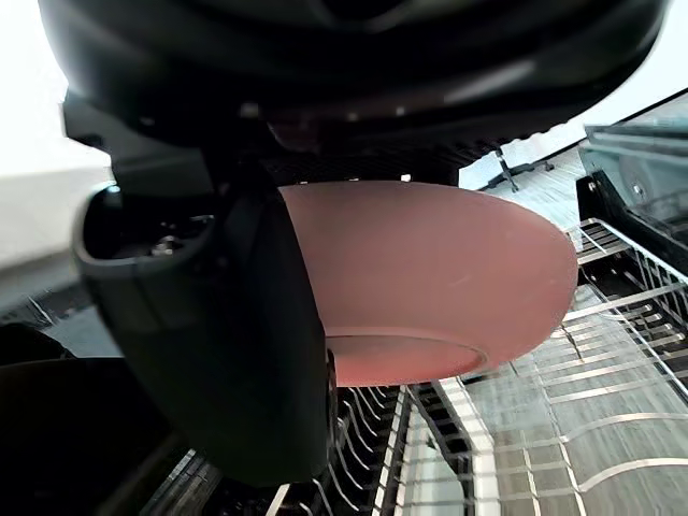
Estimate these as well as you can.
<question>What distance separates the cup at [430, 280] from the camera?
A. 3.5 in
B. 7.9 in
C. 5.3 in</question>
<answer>A. 3.5 in</answer>
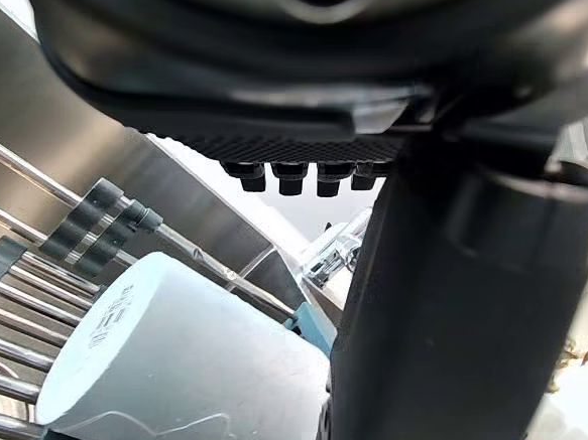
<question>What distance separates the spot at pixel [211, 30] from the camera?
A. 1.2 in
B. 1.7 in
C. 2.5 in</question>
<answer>B. 1.7 in</answer>
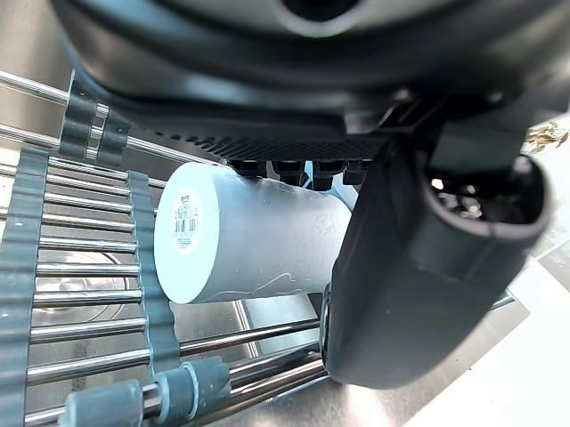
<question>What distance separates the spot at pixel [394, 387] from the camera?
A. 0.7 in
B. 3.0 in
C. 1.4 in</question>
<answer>B. 3.0 in</answer>
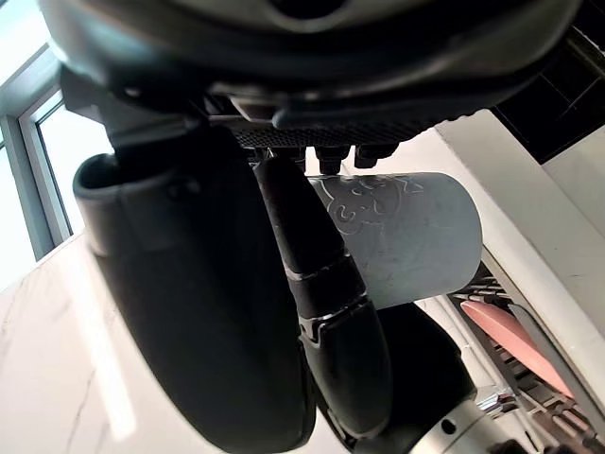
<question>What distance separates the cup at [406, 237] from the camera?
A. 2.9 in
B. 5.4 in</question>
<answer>B. 5.4 in</answer>
